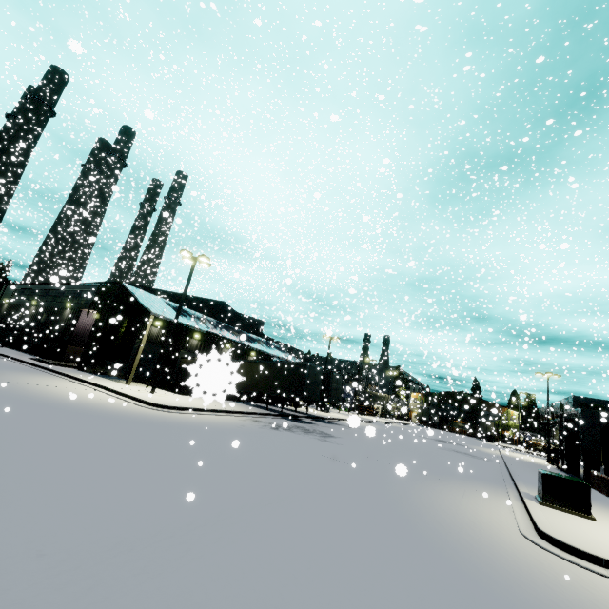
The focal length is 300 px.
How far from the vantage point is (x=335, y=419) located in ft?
108

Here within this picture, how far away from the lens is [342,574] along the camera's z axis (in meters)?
4.47

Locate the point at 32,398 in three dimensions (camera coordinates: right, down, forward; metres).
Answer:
(-10.76, 3.71, 12.06)

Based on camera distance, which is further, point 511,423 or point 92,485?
point 511,423

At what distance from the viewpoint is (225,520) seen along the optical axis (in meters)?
5.37

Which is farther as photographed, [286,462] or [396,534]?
[286,462]

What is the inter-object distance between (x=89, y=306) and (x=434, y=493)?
100 ft

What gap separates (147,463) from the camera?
7.39 meters

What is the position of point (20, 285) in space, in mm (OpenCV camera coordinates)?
(-37050, -2420, 39719)

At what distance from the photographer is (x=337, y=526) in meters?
6.09

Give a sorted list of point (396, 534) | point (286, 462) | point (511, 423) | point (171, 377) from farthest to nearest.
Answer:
1. point (511, 423)
2. point (171, 377)
3. point (286, 462)
4. point (396, 534)

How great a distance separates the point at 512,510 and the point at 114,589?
1221cm

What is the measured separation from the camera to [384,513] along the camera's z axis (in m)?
7.44

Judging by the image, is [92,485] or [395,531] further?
[395,531]

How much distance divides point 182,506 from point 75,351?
29.9 m

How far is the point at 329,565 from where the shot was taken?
4629 mm

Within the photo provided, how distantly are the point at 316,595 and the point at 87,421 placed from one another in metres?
9.89

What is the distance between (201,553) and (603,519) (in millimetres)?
14302

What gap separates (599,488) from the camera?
1786cm

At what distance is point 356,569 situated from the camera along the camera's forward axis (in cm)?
468

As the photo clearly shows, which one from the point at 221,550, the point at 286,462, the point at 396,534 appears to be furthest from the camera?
the point at 286,462

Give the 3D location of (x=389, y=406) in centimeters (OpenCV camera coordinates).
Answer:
(328, 394, 1172)

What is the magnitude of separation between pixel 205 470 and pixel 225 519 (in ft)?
8.77
